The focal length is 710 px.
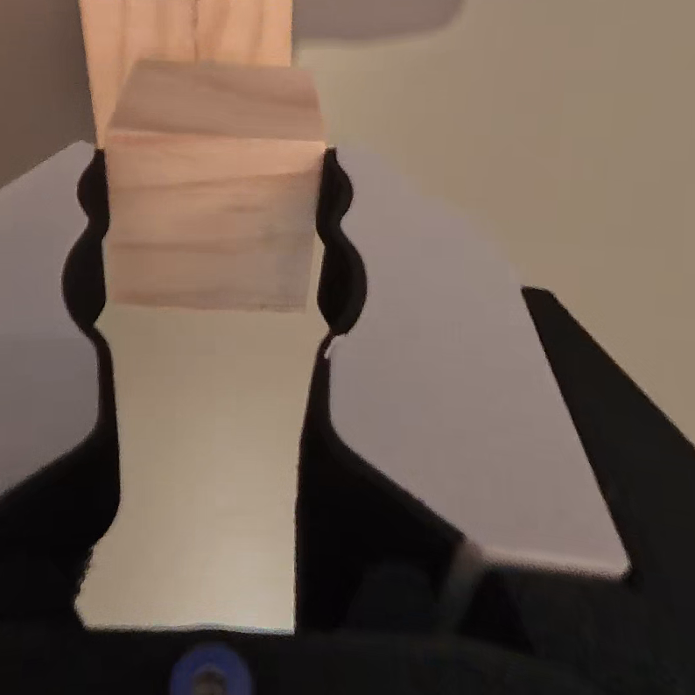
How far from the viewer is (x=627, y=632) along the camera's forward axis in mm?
68

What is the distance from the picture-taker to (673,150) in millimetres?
265

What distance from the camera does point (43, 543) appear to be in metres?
0.070

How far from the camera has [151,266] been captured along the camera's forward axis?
0.133 metres

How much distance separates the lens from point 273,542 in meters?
0.382

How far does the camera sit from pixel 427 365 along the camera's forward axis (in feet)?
0.283

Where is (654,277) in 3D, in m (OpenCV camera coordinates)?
(0.115, -0.033, 0.304)

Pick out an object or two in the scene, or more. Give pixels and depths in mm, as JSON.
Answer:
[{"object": "smaller cube", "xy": [213, 200], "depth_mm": 125}, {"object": "large cube", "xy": [186, 18], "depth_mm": 151}]

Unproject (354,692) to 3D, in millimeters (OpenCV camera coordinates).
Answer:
(-1, 23, 56)

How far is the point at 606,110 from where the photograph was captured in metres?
0.248

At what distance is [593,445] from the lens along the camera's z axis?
8.1cm
